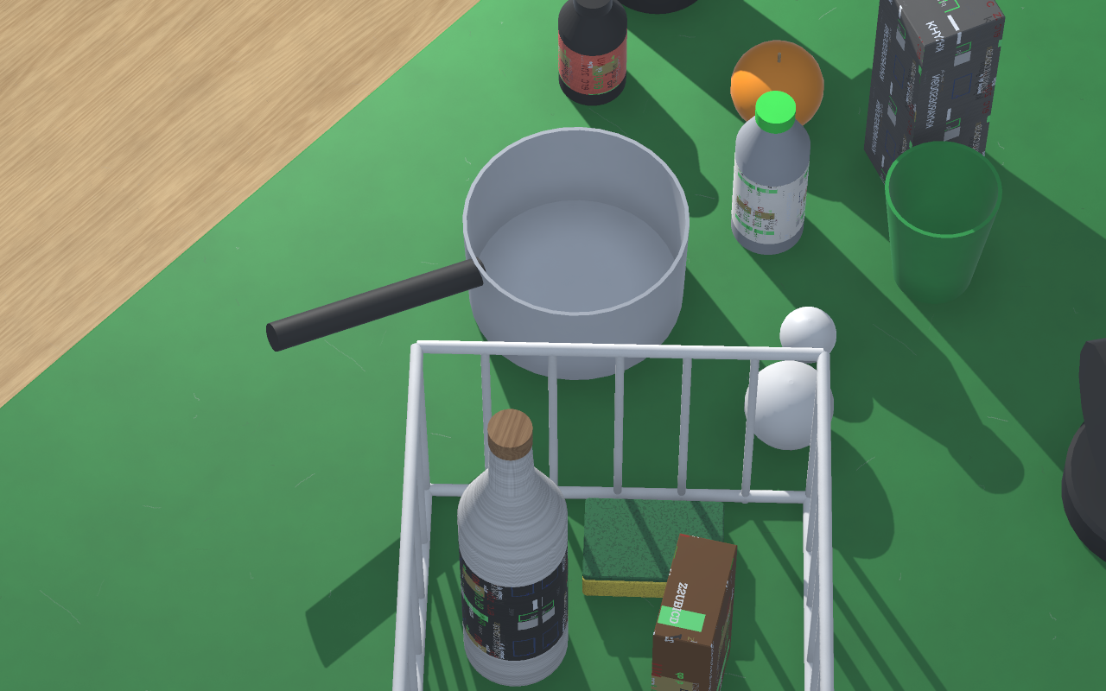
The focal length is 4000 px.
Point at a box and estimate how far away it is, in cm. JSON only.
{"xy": [931, 76], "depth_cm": 295.8}
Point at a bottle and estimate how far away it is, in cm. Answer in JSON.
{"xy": [771, 177], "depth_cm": 300.2}
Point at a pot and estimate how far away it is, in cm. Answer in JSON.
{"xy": [550, 254], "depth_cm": 308.8}
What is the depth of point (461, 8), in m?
4.25
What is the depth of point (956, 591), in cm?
293.5
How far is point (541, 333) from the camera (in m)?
2.98
